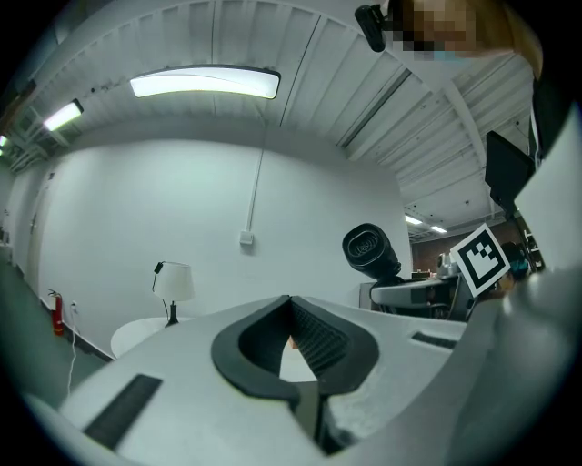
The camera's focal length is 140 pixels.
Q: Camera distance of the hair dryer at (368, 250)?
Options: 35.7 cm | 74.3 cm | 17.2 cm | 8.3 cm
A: 17.2 cm
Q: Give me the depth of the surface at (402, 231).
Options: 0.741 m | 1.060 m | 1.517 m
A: 1.517 m
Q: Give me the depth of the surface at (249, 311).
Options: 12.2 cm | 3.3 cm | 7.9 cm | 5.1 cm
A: 7.9 cm
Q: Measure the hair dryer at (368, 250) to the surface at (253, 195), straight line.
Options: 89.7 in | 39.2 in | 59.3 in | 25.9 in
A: 39.2 in
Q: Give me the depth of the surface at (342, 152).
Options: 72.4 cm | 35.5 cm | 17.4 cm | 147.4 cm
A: 147.4 cm
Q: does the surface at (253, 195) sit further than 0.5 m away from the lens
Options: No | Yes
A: Yes
